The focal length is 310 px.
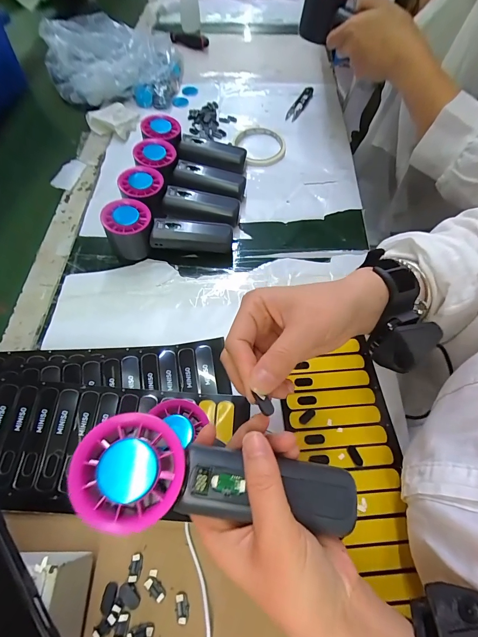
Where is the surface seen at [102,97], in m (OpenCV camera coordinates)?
(-0.241, -0.388, 0.567)

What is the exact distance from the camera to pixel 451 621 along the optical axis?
0.493ft

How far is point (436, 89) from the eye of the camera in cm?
39.7

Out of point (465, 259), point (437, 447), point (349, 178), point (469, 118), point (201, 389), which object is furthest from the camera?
point (349, 178)

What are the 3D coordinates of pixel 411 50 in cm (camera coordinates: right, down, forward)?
(20.6, -31.8, 38.8)

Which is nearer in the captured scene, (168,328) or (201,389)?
(201,389)

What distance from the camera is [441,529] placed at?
0.187 meters

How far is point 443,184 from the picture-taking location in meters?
0.406

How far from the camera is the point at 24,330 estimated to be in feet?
1.204

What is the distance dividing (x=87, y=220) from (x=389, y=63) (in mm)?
435

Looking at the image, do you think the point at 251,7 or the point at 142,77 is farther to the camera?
the point at 251,7

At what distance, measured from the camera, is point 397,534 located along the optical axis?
0.828ft

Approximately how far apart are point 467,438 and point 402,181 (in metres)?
0.424

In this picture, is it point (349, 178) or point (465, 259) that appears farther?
point (349, 178)

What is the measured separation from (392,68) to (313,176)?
147mm

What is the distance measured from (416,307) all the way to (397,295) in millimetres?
36

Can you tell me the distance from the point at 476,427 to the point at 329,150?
0.461 metres

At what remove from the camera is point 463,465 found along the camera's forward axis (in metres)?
0.197

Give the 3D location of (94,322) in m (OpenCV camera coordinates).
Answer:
(-0.176, 0.006, 0.373)

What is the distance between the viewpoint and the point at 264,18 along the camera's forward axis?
0.814 meters

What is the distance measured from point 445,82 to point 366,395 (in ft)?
1.276

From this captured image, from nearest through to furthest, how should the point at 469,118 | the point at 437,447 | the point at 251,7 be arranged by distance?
1. the point at 437,447
2. the point at 469,118
3. the point at 251,7

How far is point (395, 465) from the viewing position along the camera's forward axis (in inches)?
11.01
